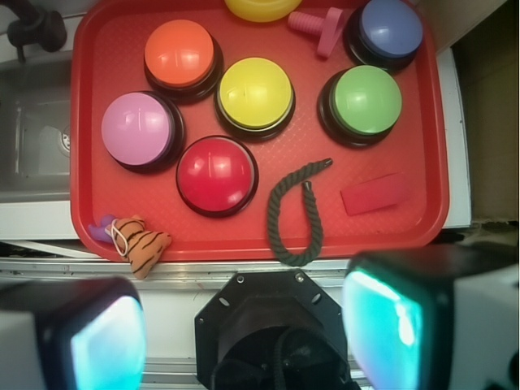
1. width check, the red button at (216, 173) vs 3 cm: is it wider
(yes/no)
Yes
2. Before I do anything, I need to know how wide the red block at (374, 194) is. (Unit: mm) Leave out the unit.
32
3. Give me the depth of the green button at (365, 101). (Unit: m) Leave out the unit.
0.262
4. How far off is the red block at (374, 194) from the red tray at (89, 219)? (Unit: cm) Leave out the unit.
31.2
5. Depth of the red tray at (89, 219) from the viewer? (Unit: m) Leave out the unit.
0.291
